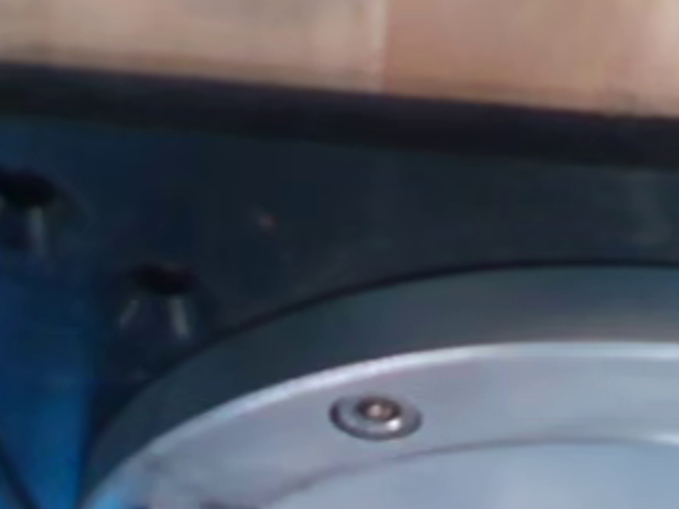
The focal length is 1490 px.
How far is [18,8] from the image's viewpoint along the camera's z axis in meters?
0.13

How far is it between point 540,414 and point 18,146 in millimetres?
53

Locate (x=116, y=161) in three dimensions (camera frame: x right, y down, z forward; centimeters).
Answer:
(-2.0, -0.8, 13.2)

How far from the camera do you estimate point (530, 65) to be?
0.416 feet

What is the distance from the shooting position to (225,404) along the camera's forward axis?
0.14 m

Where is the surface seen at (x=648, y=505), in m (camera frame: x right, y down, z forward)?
(0.027, 0.022, 0.133)

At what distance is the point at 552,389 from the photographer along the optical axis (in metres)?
0.14

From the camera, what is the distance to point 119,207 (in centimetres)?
13.7

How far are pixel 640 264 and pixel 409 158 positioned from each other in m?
0.02

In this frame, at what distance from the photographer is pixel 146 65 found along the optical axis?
0.13m

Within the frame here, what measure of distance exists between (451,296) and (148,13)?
0.04 metres

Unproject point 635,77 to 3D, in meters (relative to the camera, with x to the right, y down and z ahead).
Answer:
(0.025, -0.015, 0.127)

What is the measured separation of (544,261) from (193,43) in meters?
0.04

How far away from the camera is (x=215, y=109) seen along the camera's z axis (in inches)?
5.11

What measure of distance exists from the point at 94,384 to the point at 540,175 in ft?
0.18

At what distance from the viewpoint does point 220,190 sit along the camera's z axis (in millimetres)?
134

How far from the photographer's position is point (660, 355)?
13.0cm
